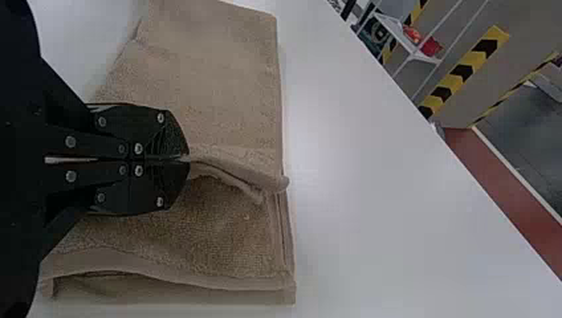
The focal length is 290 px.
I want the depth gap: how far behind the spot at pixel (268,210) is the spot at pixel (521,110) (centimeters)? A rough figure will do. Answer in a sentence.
Along the viewing axis, the spot at pixel (521,110) lies beyond the spot at pixel (268,210) by 350 cm.
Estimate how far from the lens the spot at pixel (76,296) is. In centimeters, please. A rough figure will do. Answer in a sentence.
From the lens, the spot at pixel (76,296) is about 17 cm away.
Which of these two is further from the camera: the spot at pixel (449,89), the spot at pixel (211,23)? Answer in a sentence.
Between the spot at pixel (211,23) and the spot at pixel (449,89), the one that lies farther from the camera is the spot at pixel (449,89).
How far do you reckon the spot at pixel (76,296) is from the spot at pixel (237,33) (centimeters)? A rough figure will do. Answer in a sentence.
Going straight from the spot at pixel (76,296) to the spot at pixel (237,33) covers 34 cm.
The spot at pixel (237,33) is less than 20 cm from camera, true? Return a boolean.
False
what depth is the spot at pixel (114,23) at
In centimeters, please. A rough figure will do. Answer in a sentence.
The spot at pixel (114,23) lies at roughly 35 cm from the camera.
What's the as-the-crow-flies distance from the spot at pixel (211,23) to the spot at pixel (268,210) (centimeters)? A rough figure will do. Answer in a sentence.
As the crow flies, the spot at pixel (211,23) to the spot at pixel (268,210) is 28 cm.
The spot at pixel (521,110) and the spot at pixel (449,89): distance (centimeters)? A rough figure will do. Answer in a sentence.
Between the spot at pixel (521,110) and the spot at pixel (449,89), the distance is 254 cm.
